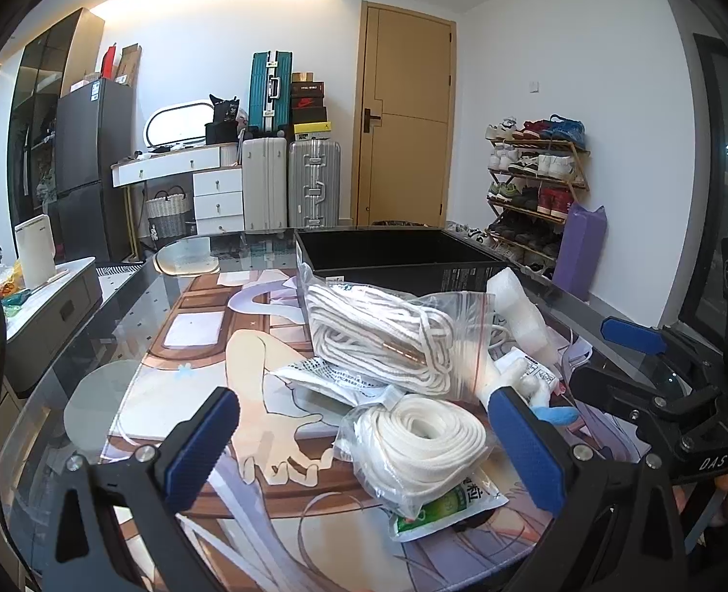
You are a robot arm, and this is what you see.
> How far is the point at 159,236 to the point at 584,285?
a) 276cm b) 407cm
a) 276cm
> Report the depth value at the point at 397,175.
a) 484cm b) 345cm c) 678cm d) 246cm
d) 246cm
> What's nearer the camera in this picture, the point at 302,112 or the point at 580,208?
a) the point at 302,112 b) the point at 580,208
b) the point at 580,208
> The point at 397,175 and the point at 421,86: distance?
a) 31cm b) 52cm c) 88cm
c) 88cm
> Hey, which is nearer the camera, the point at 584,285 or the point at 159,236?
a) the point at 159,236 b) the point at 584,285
b) the point at 584,285
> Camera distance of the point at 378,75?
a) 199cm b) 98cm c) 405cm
a) 199cm
